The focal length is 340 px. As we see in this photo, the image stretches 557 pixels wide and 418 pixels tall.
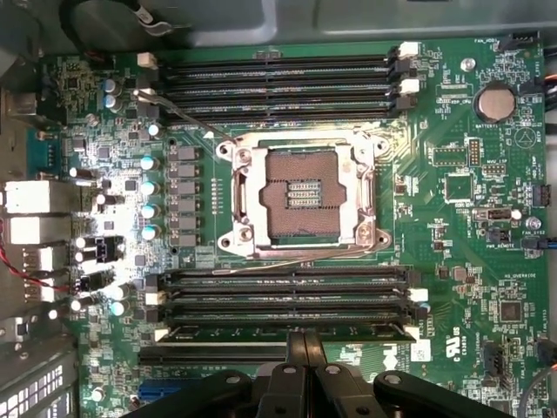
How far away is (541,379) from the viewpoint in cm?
20.0

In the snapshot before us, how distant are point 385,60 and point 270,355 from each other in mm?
189

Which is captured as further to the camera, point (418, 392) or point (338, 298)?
point (338, 298)

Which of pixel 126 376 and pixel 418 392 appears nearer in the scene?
pixel 418 392

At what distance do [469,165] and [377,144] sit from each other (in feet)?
0.185

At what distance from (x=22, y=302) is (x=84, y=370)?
58 mm

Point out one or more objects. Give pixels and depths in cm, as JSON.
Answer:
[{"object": "CPU socket", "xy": [299, 195], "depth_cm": 20.7}]

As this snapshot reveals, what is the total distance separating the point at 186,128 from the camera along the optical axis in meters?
0.211

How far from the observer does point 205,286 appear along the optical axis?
0.210 meters

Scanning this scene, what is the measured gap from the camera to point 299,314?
20.6cm

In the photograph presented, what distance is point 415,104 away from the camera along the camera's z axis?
192mm

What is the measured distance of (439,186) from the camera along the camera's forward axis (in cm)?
20.4

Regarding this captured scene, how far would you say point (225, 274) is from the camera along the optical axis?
20.6cm

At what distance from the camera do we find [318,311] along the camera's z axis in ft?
0.672

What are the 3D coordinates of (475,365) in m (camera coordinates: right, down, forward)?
(0.118, 0.091, 0.203)

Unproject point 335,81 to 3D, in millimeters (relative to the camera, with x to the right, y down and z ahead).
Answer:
(34, -78, 203)

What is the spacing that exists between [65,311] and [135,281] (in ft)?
0.153
